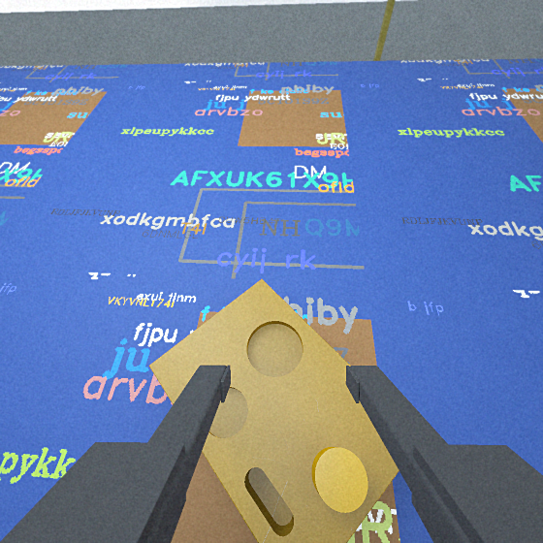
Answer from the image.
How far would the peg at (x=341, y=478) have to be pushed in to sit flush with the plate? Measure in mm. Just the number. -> 19
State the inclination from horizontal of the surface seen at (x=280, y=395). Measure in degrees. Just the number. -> 0
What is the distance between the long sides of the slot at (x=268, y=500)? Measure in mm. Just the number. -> 12
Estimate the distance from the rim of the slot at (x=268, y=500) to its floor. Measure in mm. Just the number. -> 21
